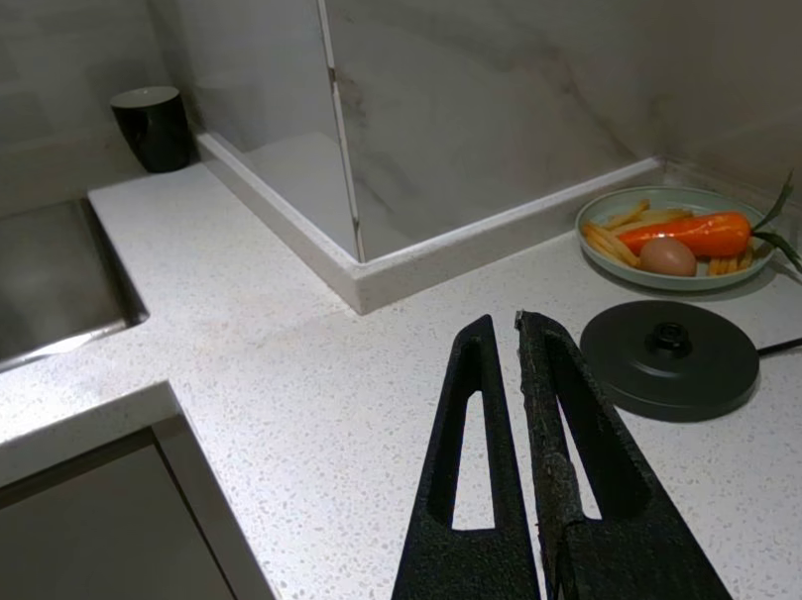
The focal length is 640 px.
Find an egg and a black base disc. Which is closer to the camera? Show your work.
Egg: at (665, 253), depth ≈ 58.5 cm
Black base disc: at (674, 360), depth ≈ 49.0 cm
Depths: 49.0 < 58.5
Answer: black base disc
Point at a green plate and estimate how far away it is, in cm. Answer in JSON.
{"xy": [665, 197], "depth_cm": 71.0}
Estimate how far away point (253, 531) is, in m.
0.406
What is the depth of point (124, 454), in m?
0.550
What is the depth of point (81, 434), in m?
0.513
